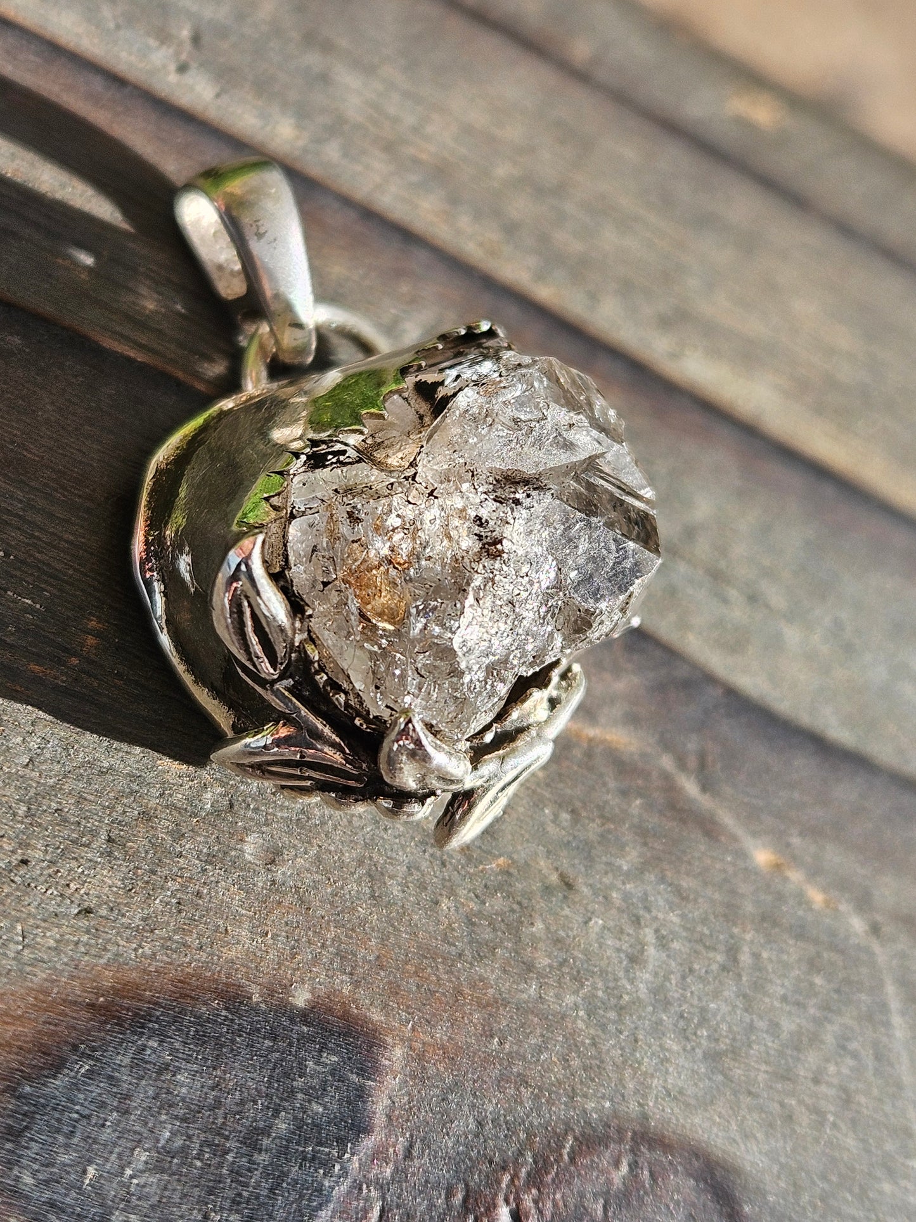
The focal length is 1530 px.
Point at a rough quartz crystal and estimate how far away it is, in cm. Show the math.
Pixel: (470, 538)
Edge pixels: (338, 681), (602, 399)
Span in the image = √((602 − 338)² + (681 − 399)²) = 386 px
Physical span ≈ 1.9 cm
Distance from the camera = focal length × physical span ÷ span in the image = 1530 × 1.9 ÷ 386 = 7.5 cm
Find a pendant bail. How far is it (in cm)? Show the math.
Pixel: (253, 248)
Edge pixels: (214, 167), (307, 363)
Span in the image = √((307 − 214)² + (363 − 167)²) = 217 px
Physical span ≈ 1.2 cm
Distance from the camera = focal length × physical span ÷ span in the image = 1530 × 1.2 ÷ 217 = 8.5 cm
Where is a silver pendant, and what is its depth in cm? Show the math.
Pixel: (385, 538)
Edge pixels: (224, 167), (497, 812)
Span in the image = √((497 − 224)² + (812 − 167)²) = 700 px
Physical span ≈ 3.5 cm
Distance from the camera = focal length × physical span ÷ span in the image = 1530 × 3.5 ÷ 700 = 7.7 cm
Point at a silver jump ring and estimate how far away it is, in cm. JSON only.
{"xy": [322, 325], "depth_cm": 9.2}
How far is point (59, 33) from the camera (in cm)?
9.3
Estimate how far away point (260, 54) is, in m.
0.100
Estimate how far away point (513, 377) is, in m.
0.077
